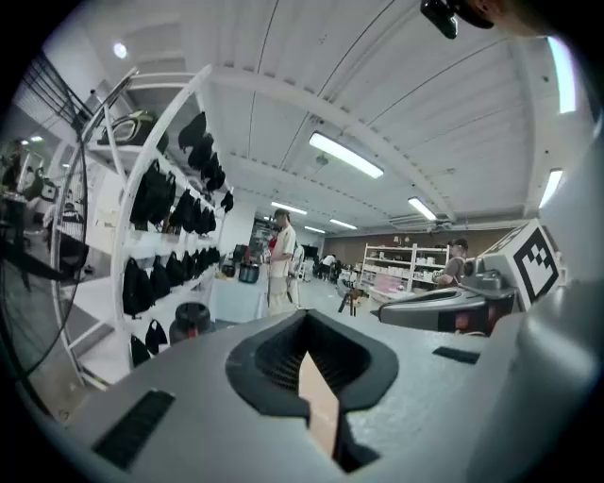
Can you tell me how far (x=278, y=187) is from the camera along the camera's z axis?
4.087 metres

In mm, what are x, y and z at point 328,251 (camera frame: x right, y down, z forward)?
(1090, 558, 6127)

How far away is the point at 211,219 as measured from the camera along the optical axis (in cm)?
138.9

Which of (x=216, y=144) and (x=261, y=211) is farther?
(x=261, y=211)

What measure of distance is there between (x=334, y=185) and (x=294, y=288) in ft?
8.829

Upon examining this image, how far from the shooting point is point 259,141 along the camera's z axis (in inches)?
89.21

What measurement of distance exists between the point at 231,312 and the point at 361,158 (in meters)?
2.656

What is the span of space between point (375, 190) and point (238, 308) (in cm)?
358.5

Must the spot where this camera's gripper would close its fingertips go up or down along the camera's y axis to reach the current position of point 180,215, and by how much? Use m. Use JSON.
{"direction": "up", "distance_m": 0.199}

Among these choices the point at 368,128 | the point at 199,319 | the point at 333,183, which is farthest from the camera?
the point at 333,183

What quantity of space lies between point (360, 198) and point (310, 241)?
2826mm

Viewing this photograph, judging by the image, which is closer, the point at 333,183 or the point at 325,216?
the point at 333,183

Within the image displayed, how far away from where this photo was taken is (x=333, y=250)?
611.8cm

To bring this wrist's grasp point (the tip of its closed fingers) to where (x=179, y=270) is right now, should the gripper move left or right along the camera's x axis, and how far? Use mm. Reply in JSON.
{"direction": "left", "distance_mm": 827}

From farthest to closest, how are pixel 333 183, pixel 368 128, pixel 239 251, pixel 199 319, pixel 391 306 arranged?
1. pixel 239 251
2. pixel 333 183
3. pixel 368 128
4. pixel 199 319
5. pixel 391 306

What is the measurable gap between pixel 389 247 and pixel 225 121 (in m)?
5.454

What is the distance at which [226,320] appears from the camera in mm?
1519

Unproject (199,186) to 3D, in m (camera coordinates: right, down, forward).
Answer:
(-1.163, -0.585, 1.327)

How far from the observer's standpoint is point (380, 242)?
4.986m

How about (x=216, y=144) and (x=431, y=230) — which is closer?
(x=216, y=144)

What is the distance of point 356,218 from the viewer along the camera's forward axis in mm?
5273

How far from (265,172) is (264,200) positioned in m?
2.095

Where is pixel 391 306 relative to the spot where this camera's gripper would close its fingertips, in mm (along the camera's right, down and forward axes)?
(80, 15, 12)

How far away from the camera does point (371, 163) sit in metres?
1.797

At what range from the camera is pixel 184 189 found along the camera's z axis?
2.403 feet

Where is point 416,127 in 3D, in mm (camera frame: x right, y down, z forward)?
(1436, -1416, 1244)

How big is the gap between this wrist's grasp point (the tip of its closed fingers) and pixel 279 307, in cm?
181.6
